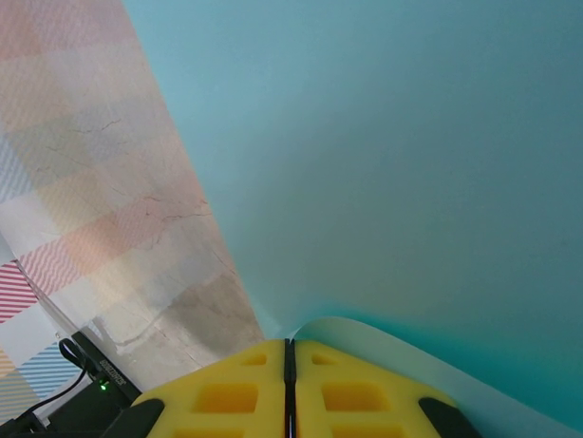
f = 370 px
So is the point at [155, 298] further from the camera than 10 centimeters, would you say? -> yes
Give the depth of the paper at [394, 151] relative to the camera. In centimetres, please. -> 5.7 centimeters
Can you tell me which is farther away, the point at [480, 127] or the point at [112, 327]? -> the point at [112, 327]
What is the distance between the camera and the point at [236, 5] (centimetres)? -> 6.3 centimeters
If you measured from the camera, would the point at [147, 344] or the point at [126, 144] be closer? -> the point at [126, 144]
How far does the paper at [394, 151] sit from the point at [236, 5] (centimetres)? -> 3.7 centimeters
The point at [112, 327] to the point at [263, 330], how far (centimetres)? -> 21.5 centimeters
